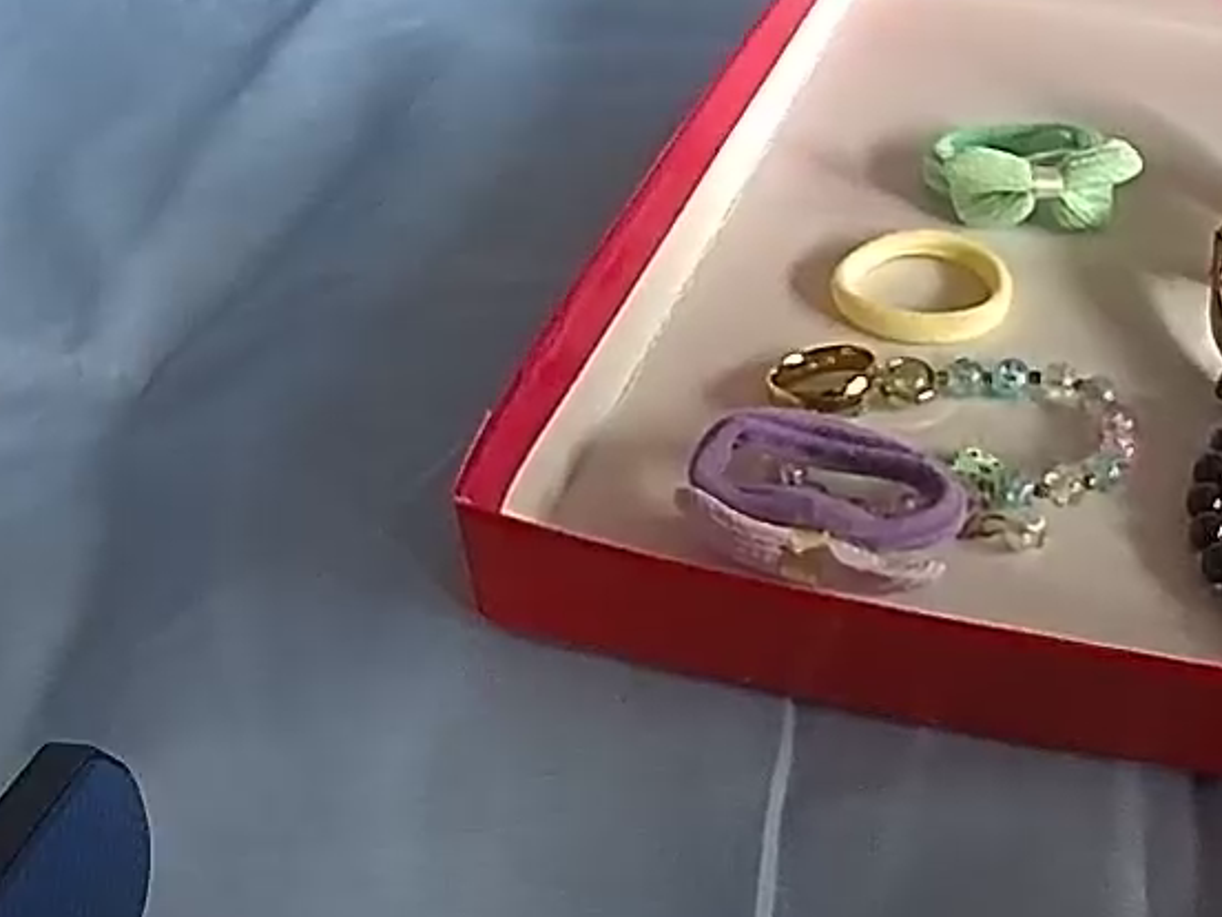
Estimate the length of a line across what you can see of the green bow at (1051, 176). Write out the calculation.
Real span: about 4.9 cm
Endpoints: (924, 176), (1134, 176)
Span in the image = 1134 - 924 = 210 px
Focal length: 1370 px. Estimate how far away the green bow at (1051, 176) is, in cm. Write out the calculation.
Distance = focal length * real span / span in the image = 1370 * 4.9 / 210 = 32.0 cm
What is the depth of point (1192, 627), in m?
0.221
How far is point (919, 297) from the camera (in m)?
0.296
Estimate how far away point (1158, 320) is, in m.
0.288
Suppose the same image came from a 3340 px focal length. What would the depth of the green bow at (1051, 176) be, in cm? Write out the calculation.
Distance = focal length * real span / span in the image = 3340 * 4.9 / 210 = 77.9 cm
